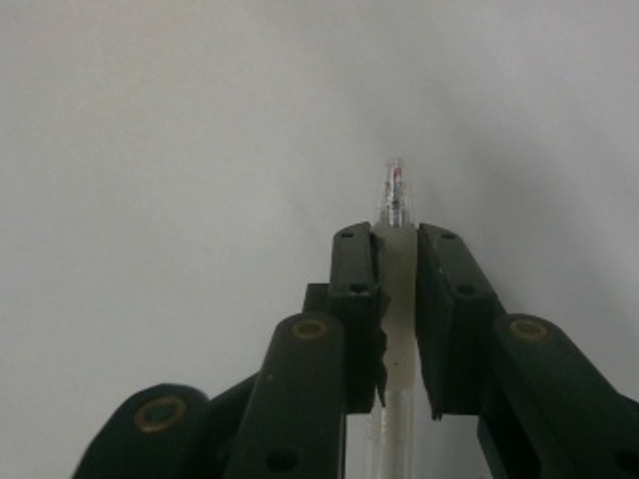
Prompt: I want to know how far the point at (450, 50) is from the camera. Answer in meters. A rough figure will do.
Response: 0.16

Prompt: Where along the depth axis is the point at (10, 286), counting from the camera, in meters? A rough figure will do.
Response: 0.16

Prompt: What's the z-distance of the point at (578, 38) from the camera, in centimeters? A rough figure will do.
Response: 16

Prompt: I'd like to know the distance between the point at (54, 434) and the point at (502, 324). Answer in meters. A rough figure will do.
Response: 0.16

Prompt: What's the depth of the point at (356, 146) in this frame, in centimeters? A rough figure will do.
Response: 16

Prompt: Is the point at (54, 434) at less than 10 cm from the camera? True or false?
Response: False.

